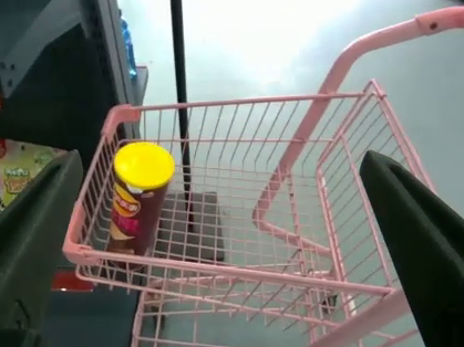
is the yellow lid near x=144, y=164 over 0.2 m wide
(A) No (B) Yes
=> A
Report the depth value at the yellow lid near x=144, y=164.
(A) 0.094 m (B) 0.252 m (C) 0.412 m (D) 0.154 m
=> C
